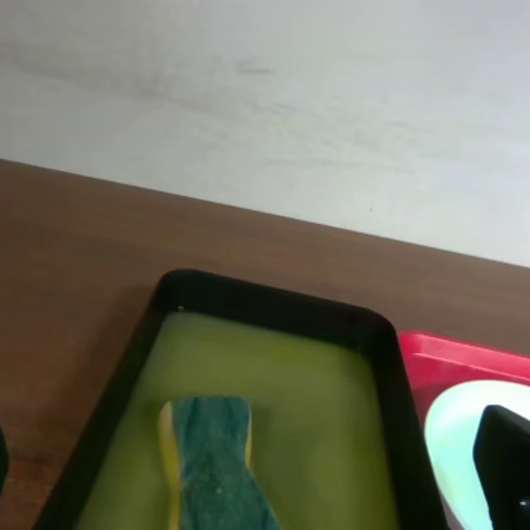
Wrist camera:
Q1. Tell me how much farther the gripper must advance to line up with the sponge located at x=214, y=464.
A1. 11.9 cm

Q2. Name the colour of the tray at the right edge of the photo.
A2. Pinkish red

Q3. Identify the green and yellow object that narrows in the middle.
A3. It is a sponge with a green scouring side.

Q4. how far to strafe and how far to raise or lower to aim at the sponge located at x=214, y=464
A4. left: 1.7 cm and down: 14.4 cm

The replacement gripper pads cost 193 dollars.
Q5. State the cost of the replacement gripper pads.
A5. 193 dollars

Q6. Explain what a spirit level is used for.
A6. A spirit level is used to check whether a surface is perfectly horizontal or vertical.

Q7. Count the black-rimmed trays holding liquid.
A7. One

